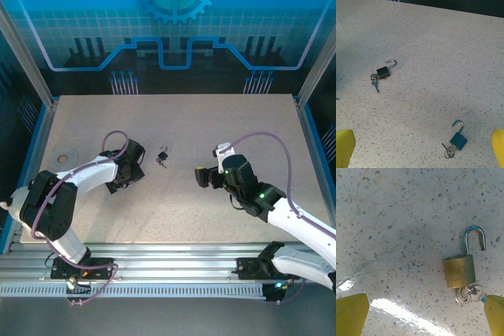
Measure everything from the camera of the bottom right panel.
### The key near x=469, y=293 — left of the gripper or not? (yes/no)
no

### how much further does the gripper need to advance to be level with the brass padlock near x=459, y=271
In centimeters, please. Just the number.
2.4

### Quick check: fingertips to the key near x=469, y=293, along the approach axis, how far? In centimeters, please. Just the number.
2.7

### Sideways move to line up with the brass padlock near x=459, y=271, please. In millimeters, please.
27 right

